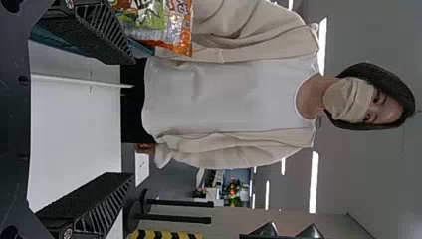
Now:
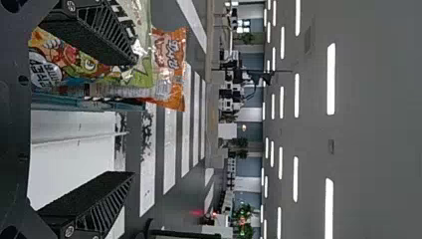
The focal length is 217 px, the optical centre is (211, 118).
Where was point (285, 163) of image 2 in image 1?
hidden
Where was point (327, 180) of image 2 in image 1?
[314, 153]
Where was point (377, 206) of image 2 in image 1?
[358, 174]
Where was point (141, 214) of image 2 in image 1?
[137, 184]
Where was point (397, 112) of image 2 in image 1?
hidden
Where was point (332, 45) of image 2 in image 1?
[325, 19]
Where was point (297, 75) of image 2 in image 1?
hidden
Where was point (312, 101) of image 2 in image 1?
hidden
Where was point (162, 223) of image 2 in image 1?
[157, 194]
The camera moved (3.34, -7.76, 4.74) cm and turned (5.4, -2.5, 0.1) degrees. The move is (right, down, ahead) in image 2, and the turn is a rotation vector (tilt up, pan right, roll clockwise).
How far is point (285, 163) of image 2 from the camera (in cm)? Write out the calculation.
In image 1: hidden, so can't triangulate
Estimated depth ≈ 766.5 cm
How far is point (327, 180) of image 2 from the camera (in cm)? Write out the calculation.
In image 1: (314, 153)
Lens distortion: small
Corrected for the turn = (314, 153) rotated by (-5.4, 2.5, -0.1) degrees = (328, 175)
Parallax in y = 175 − 180 = -5 px, too small to triangulate
Estimated depth ≈ 383.1 cm
